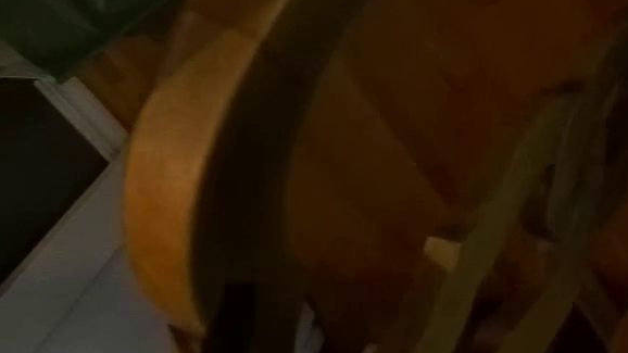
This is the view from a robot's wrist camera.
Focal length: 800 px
Tell me the distance from the camera to the chair seen at (161,179).
0.169 meters
I'm trying to figure out how much farther back the spot at pixel (70,100) is than the spot at pixel (9,312). Any idea?
0.249 meters
What's the distance to the spot at pixel (8,231) from the camera position?
1.330 meters
Give me the depth of the spot at pixel (197,74).
0.165 meters
depth of the spot at pixel (120,347)
1.353 meters
